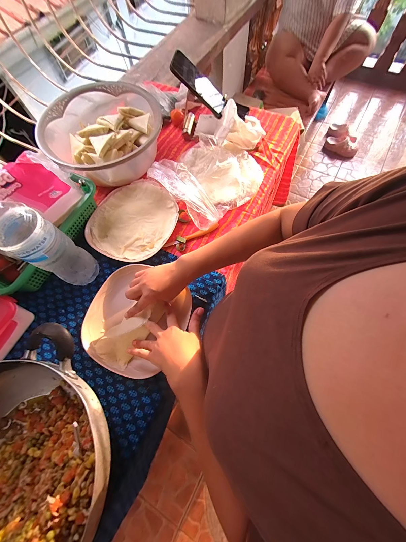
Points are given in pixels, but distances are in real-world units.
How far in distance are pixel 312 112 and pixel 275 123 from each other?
101.8 cm

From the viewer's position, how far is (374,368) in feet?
0.465

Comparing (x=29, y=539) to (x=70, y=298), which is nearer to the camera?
(x=29, y=539)

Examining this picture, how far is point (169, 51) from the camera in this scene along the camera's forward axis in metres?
0.936

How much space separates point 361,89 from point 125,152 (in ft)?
8.012

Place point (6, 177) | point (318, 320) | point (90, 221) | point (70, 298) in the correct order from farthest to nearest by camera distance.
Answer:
point (90, 221) → point (70, 298) → point (6, 177) → point (318, 320)

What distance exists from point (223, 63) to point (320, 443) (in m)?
1.559

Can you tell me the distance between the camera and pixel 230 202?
0.507 m

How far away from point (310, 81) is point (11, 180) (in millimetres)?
1749

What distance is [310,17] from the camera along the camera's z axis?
125.8 cm

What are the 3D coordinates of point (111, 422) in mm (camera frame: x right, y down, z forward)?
(-165, 273, 379)

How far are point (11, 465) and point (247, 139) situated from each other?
2.792 feet

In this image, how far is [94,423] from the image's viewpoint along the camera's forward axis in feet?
0.983

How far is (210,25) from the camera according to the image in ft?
3.311

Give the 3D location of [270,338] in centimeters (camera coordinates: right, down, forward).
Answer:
(6.5, 6.5, 20.4)

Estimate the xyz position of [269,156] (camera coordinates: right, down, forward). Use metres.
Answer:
(0.189, -0.328, 0.602)

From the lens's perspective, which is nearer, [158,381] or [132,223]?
[158,381]

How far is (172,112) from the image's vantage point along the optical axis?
0.658 meters

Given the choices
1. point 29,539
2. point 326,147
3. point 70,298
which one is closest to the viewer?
point 29,539

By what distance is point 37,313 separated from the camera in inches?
18.66

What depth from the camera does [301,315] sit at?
190mm

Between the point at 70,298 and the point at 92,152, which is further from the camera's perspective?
the point at 92,152

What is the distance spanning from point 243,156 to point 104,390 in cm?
64.2
